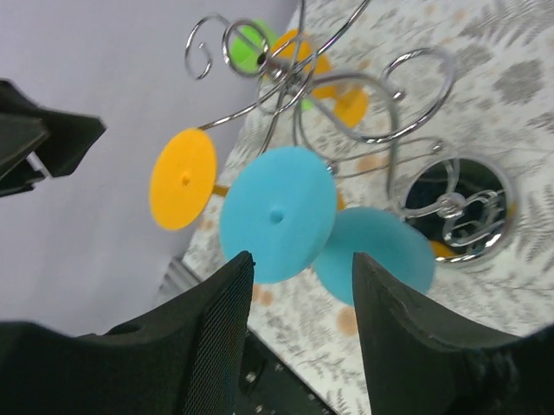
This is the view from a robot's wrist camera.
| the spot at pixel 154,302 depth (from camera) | 91.8 centimetres |
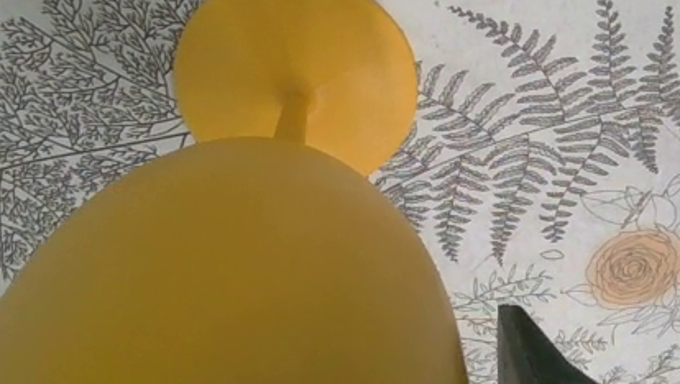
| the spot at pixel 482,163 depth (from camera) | 24.2 centimetres |
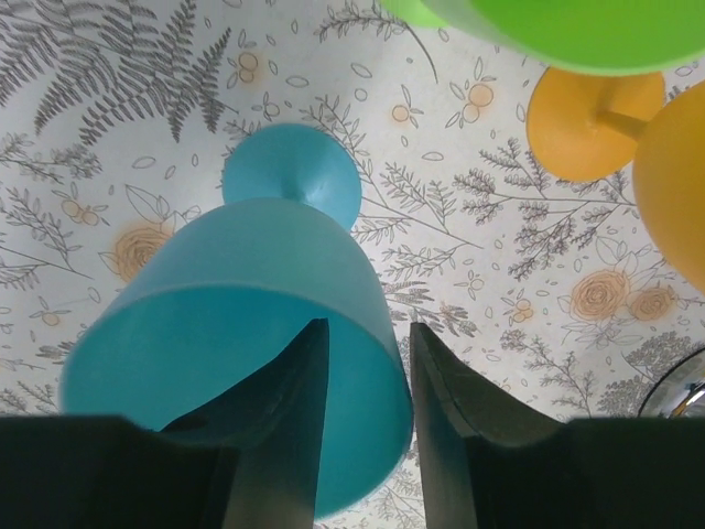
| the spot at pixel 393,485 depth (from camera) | 38.2 centimetres |
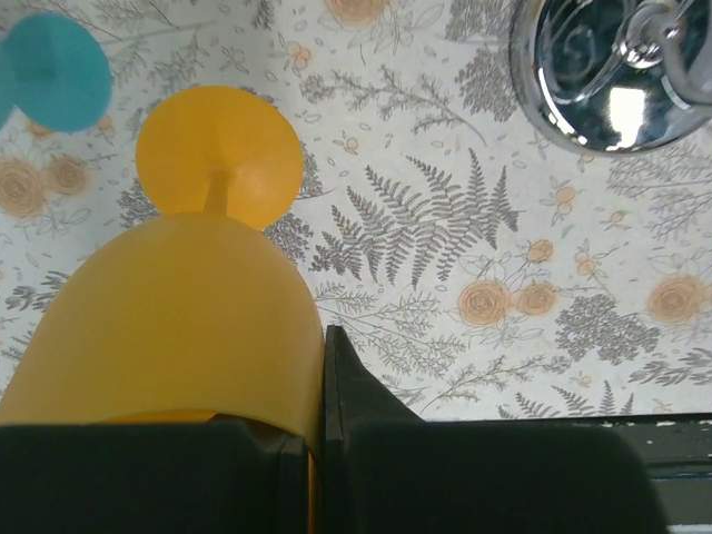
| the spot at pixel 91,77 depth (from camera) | 31.3 centimetres |
